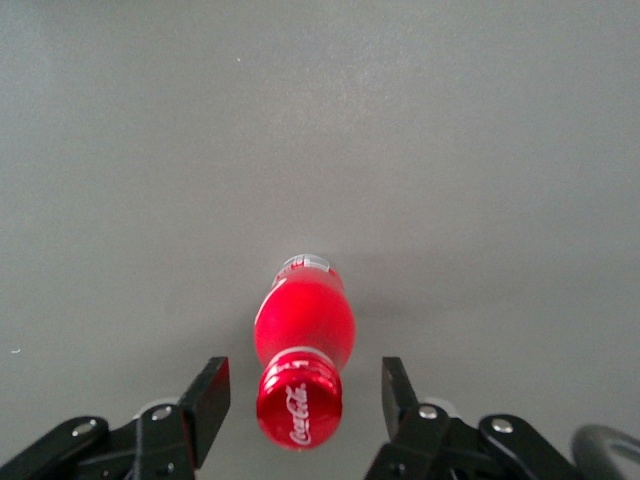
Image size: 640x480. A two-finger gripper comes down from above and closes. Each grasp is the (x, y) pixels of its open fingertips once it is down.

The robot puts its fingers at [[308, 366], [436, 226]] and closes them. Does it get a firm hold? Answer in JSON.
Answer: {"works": false, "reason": "finger_hits_object"}

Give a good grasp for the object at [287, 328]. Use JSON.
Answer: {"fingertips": [[233, 348], [364, 347]]}

